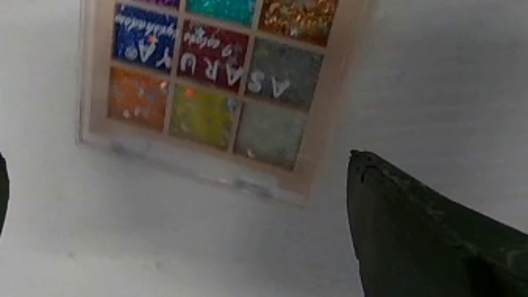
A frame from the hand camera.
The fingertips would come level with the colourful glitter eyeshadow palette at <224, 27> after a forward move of 3 cm.
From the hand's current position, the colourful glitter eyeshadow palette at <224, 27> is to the right.
